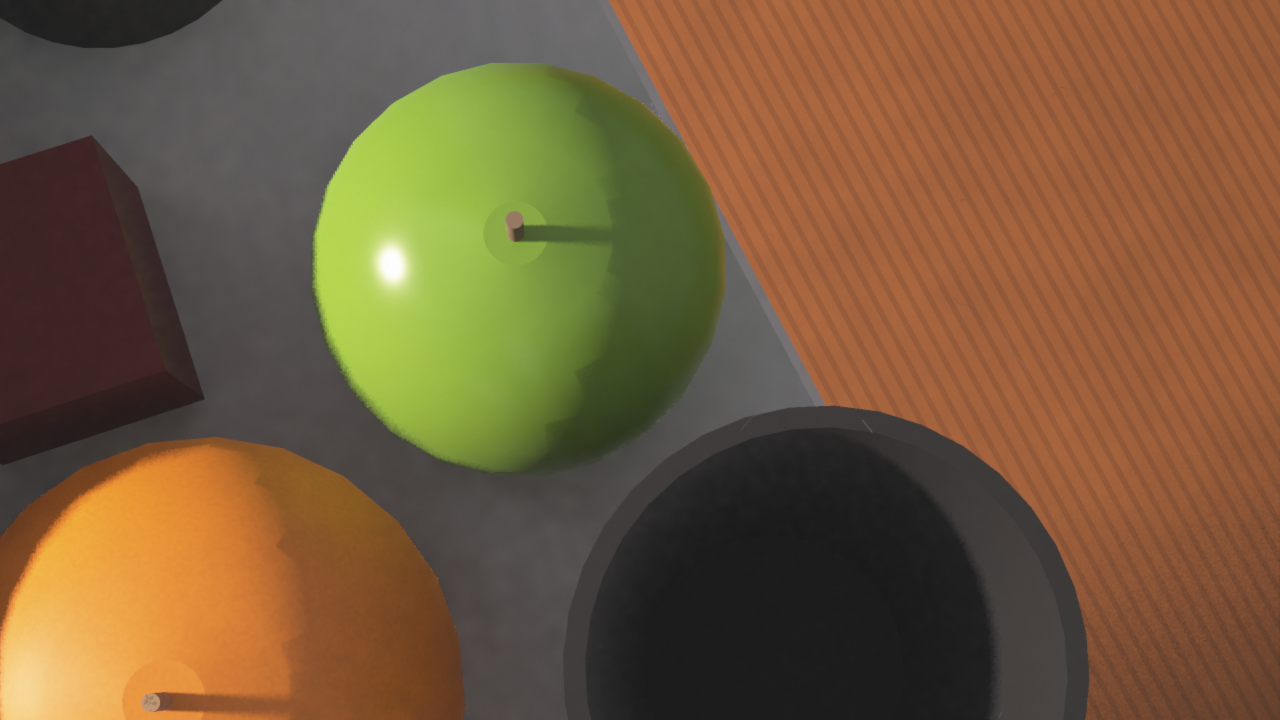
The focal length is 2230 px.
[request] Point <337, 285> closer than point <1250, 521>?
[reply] Yes.
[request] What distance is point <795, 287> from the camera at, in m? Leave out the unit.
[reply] 1.25
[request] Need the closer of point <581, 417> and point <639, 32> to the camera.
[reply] point <581, 417>
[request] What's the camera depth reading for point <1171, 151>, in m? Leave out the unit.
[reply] 1.27
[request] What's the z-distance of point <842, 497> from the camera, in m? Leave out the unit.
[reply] 0.34
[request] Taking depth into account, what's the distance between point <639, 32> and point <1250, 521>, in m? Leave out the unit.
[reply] 0.44
